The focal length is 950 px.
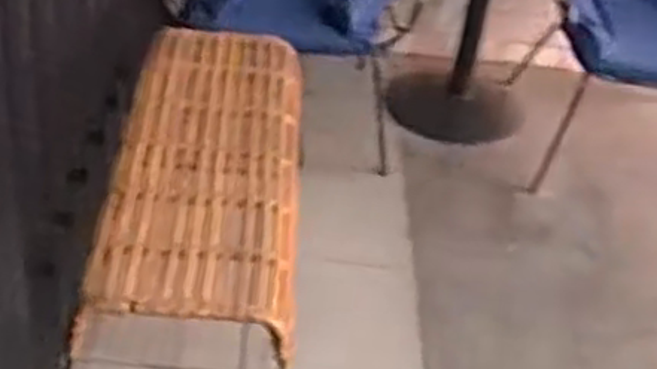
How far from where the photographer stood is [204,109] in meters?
1.846

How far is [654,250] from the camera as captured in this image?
2.103 meters

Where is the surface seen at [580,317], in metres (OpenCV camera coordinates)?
(0.563, 0.300, 2.155)

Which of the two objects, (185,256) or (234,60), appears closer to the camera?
(185,256)

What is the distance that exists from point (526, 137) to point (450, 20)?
1.218ft

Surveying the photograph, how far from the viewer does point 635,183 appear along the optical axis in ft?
7.590

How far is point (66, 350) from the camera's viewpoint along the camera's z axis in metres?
1.506

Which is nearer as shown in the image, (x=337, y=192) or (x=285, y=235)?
(x=285, y=235)

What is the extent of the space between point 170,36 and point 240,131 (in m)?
0.339

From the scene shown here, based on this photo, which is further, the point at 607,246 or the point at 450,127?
the point at 450,127

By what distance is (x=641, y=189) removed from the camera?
91.24 inches

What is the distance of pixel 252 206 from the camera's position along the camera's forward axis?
1631mm

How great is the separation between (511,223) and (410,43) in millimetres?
578

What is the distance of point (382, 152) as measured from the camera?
2.315m

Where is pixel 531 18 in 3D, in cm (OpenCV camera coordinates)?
(56.6, -46.5, 271.9)

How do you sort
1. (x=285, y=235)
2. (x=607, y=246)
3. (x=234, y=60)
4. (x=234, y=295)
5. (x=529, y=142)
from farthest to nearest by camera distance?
(x=529, y=142) > (x=607, y=246) > (x=234, y=60) > (x=285, y=235) > (x=234, y=295)

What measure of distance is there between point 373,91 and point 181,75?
1.817 feet

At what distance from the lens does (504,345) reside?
1935 millimetres

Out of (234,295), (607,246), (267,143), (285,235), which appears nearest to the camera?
(234,295)

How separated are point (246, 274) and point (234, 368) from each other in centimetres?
39.1

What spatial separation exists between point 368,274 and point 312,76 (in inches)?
20.90

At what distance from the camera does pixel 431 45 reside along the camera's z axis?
2.565m

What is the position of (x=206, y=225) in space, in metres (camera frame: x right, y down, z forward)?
(-0.204, 0.069, 1.572)
